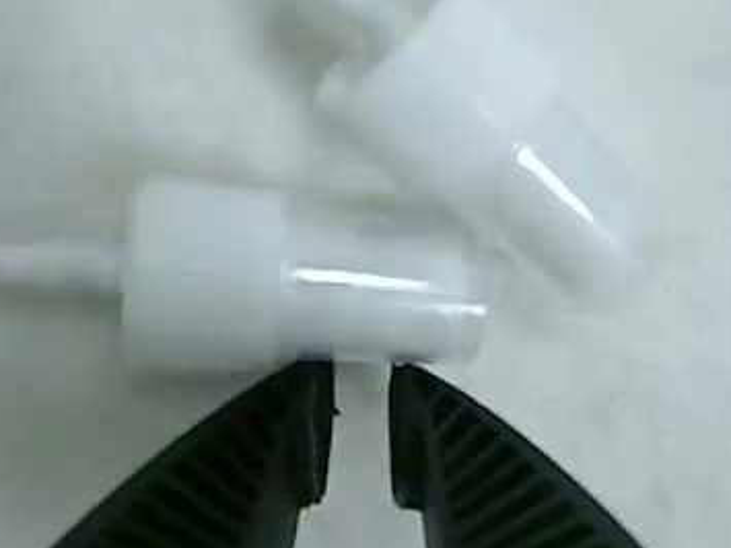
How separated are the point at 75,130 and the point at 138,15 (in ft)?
0.065

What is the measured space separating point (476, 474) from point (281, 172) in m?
0.060

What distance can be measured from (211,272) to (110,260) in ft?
0.071

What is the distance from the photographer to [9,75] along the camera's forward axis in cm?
14.1

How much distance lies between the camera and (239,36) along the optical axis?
0.140 m

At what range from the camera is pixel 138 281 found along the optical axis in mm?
133

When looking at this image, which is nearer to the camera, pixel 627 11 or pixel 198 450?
pixel 198 450

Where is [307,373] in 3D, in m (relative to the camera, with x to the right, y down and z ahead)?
(-0.008, 0.014, 0.135)

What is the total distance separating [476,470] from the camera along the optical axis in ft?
0.367

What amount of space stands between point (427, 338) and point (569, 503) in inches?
1.61

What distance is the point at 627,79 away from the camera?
0.146m

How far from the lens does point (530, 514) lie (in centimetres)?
10.4

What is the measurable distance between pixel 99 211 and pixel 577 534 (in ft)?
0.289

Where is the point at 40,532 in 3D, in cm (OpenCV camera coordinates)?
(-5.5, 4.4, 16.1)

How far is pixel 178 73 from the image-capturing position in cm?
14.1

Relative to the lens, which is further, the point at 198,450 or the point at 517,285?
the point at 517,285

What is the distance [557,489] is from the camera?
0.353 feet

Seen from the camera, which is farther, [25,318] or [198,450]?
[25,318]

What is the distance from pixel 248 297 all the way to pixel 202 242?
1.0 cm

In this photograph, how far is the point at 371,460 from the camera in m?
0.162

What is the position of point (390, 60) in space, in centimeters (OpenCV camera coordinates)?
(0.3, -2.9, 12.6)
